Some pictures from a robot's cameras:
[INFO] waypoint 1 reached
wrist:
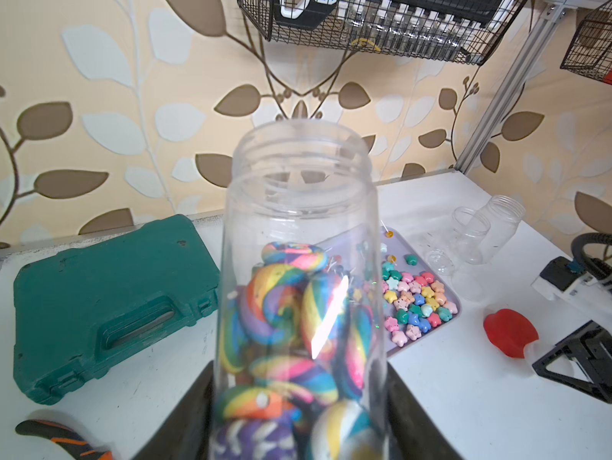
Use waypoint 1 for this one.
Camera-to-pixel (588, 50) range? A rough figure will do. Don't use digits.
five hundred four millimetres
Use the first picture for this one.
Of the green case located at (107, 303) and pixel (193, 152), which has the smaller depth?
the green case located at (107, 303)
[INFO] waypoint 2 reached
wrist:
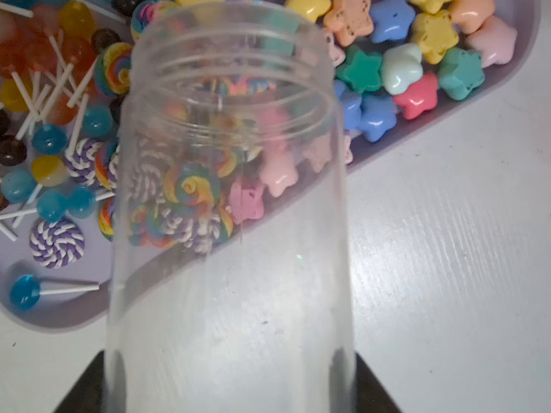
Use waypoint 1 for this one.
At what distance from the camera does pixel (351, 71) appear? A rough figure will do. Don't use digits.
five hundred thirteen millimetres
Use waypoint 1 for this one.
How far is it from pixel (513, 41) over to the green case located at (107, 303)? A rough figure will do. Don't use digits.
nine hundred seventy-three millimetres
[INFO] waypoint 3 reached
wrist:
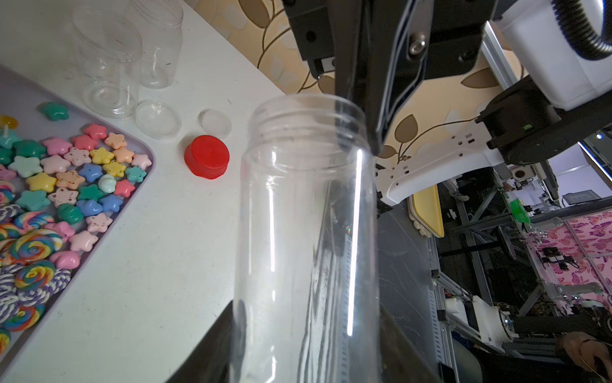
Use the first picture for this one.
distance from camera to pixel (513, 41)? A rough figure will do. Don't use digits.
six hundred thirty-one millimetres
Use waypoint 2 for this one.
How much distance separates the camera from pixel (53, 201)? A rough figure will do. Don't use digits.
one hundred seventy-one millimetres
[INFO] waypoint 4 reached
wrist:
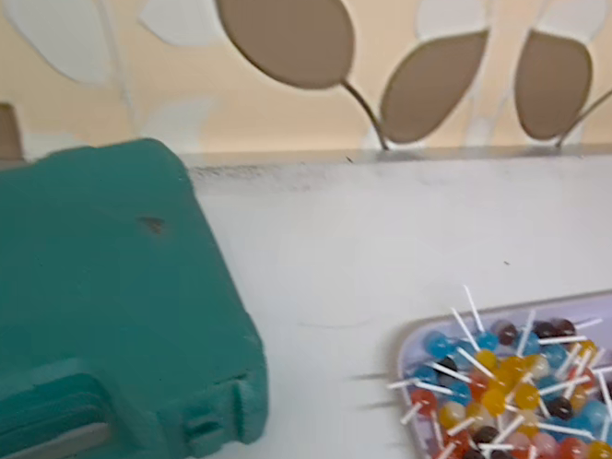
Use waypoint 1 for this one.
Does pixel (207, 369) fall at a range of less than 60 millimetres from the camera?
no
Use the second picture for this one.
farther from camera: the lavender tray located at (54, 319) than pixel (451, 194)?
no
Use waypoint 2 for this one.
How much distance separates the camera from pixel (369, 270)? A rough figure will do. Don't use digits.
two hundred twenty-seven millimetres
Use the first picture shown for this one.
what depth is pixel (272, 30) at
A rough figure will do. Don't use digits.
two hundred ninety-eight millimetres
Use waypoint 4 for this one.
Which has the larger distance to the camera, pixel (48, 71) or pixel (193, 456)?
pixel (48, 71)
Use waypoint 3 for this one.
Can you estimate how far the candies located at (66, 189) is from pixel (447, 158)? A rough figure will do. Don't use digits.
five hundred forty-three millimetres
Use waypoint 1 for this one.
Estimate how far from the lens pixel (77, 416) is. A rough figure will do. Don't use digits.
three hundred one millimetres
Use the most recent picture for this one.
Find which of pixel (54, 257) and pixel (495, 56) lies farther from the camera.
pixel (495, 56)
